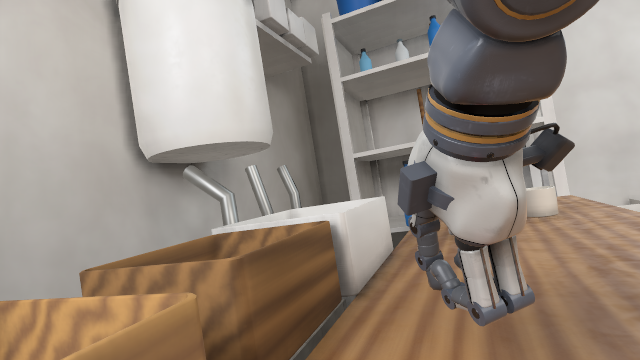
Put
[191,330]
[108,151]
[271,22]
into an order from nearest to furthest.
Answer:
[191,330] < [108,151] < [271,22]

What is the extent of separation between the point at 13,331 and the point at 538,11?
20.66 inches

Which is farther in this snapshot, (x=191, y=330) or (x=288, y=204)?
(x=288, y=204)

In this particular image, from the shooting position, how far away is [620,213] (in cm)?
96.8

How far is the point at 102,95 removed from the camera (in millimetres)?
1148

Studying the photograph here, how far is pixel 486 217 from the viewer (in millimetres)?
201

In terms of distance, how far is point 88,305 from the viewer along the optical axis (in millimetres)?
320

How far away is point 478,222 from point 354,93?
2194 millimetres

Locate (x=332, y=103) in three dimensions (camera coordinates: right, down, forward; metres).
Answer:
(0.098, -0.599, 2.700)

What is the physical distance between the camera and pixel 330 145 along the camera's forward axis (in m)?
2.719

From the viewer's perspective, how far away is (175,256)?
59.5 cm

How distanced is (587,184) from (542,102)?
33.04 inches

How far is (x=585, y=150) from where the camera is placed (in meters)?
2.098

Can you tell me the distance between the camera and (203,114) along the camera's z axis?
1076mm

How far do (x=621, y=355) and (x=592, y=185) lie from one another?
7.339 ft

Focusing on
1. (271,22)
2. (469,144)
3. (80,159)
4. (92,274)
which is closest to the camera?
(469,144)

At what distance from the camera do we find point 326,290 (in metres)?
0.534

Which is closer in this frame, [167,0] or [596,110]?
[167,0]

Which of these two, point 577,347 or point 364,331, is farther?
point 364,331

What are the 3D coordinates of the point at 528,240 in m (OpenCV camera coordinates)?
(0.501, 0.145, 0.829)

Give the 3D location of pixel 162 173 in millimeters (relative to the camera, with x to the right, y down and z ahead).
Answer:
(-606, -25, 1326)

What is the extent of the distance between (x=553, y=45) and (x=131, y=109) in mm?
1357

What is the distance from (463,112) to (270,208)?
1064mm
